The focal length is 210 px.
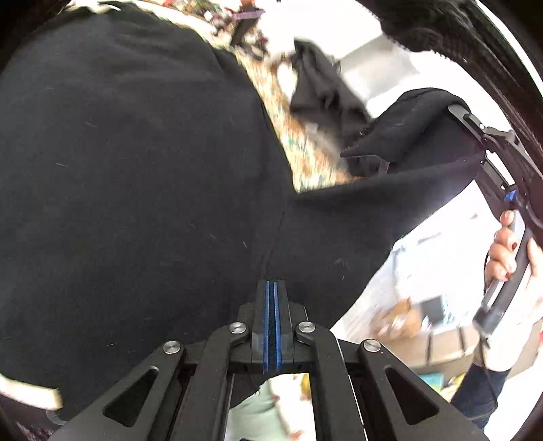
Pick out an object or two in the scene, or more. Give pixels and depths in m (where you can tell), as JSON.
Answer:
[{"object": "black sleeve", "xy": [390, 204]}, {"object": "black shirt", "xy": [129, 176], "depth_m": 0.134}]

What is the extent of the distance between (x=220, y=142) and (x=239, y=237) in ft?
0.344

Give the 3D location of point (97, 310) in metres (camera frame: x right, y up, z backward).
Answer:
(-0.112, -0.052, -0.095)

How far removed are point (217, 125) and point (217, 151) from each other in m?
0.037

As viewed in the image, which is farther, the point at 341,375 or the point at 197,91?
the point at 197,91

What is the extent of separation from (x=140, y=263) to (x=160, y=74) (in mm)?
209

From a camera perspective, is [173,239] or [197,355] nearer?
[197,355]

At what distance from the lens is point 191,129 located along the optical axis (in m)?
0.183

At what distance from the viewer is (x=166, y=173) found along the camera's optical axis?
0.158m

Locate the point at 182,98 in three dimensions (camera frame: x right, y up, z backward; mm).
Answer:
(-93, 142, -179)

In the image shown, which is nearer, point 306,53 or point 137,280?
point 137,280

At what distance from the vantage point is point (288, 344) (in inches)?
2.61

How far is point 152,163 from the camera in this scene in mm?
150

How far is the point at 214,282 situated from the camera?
0.161m

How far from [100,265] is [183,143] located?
13.0 cm

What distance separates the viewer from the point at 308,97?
35.5 cm

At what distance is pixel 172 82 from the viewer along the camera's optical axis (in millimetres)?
173

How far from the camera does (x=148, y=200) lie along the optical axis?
0.468ft
